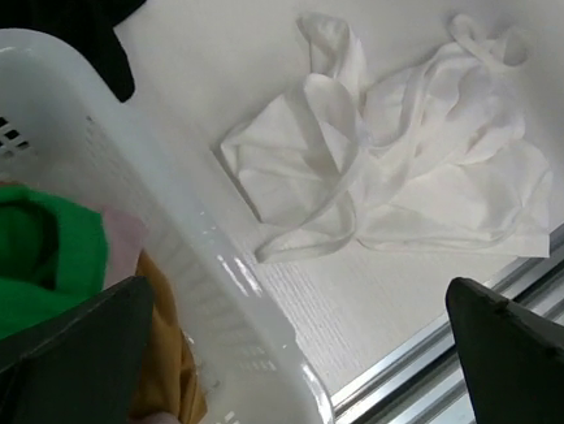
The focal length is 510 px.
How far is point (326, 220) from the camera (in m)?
0.351
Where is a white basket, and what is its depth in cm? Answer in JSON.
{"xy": [9, 106], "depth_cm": 26.0}
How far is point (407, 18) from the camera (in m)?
0.400
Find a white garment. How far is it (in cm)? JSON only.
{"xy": [416, 161], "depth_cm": 34.8}
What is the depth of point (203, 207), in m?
0.249
